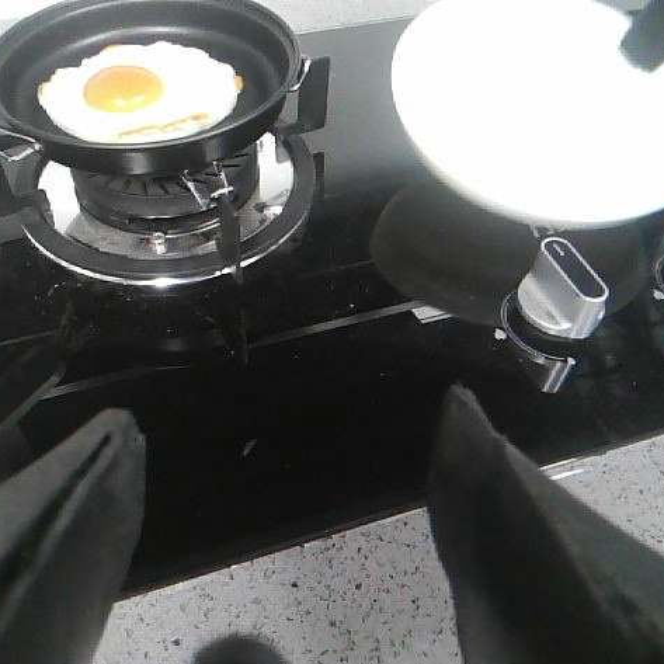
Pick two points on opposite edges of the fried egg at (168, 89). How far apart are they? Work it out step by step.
Actual size ≈ 10.6 cm
Endpoints: (40, 102), (241, 83)
Size in the image = √((241 − 40)² + (102 − 83)²) = 202 px
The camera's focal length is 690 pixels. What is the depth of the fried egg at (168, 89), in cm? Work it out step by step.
Depth = focal length × actual size / size in the image = 690 × 10.6 / 202 = 36.2 cm
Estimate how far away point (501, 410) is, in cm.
31.8
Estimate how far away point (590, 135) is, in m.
0.39
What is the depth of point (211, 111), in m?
0.36
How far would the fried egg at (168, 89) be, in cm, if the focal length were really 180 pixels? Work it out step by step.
Depth = focal length × actual size / size in the image = 180 × 10.6 / 202 = 9.4 cm
